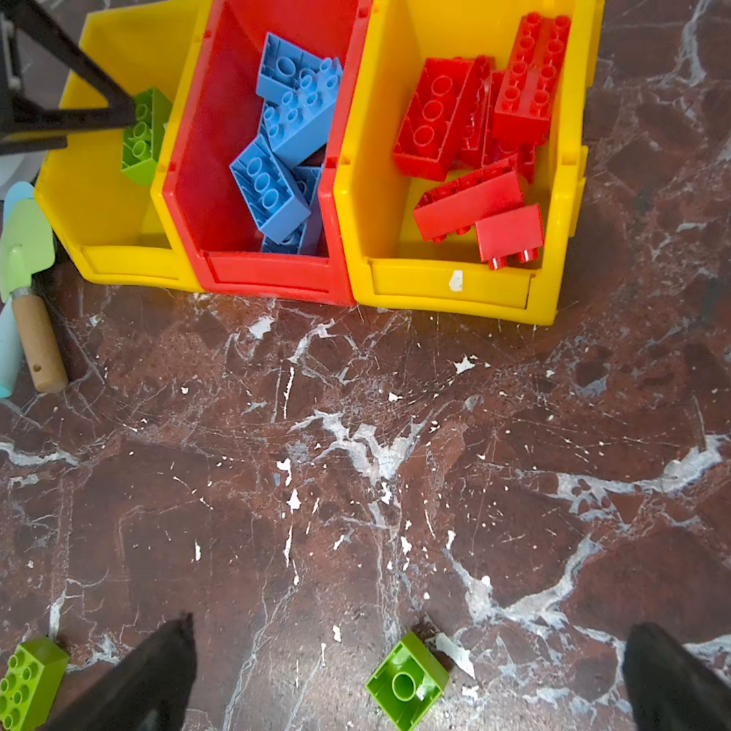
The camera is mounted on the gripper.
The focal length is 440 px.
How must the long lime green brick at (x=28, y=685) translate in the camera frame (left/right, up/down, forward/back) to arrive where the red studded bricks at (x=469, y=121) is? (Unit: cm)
right by 30.9 / up by 35.5 / back by 3.8
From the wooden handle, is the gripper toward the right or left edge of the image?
right
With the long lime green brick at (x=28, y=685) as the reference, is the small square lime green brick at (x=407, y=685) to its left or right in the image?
right
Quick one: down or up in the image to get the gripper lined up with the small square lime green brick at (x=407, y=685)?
down
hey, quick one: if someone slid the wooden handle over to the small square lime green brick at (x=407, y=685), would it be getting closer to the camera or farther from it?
closer
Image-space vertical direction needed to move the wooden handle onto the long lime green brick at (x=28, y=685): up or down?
down
